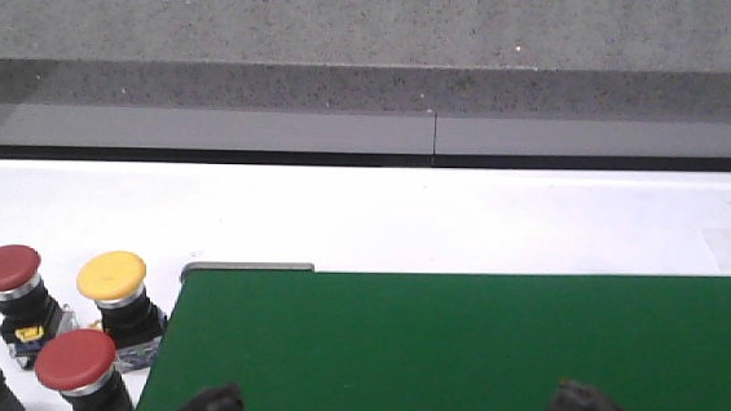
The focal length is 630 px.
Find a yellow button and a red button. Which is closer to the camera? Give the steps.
Yellow button: at (109, 277), depth: about 36.7 cm
Red button: at (78, 356), depth: about 32.7 cm
Depths: 32.7 < 36.7
Closer to the camera: red button
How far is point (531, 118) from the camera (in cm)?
53.9
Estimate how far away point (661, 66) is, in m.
0.492
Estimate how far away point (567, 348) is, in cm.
33.7
